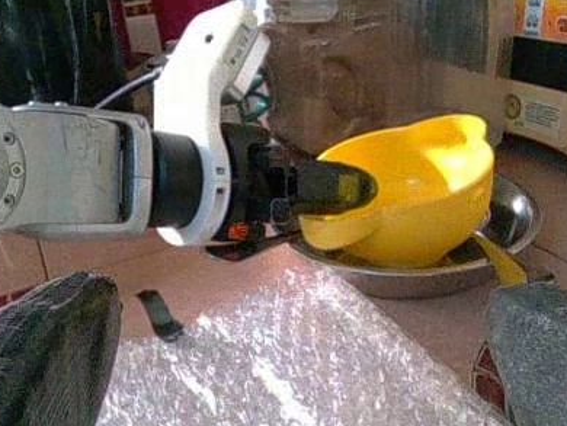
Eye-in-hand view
Q: How far away from the viewer does the point at (x=422, y=358) sit?
(A) 12.0 cm
(B) 56.4 cm
(C) 26.0 cm
A: C
Q: How far away from the viewer does the point at (x=237, y=326) sit?
(A) 29.7 cm
(B) 52.9 cm
A: A
Q: How far away from the viewer does the point at (x=301, y=319) sit?
(A) 29.6 cm
(B) 17.5 cm
A: A
Q: How far away from the viewer does the point at (x=423, y=236) sit?
(A) 68.6 cm
(B) 14.9 cm
(C) 32.0 cm
A: C
Q: How far away from the viewer does the point at (x=186, y=127) sit?
(A) 16.0 cm
(B) 88.3 cm
(C) 49.9 cm
(D) 28.2 cm
A: D
Q: How far away from the viewer does the point at (x=538, y=292) sit?
(A) 9.2 cm
(B) 13.7 cm
A: A
Q: How much distance separates the camera from the point at (x=108, y=343)?
(A) 9.4 cm
(B) 17.9 cm
(C) 34.0 cm
A: A
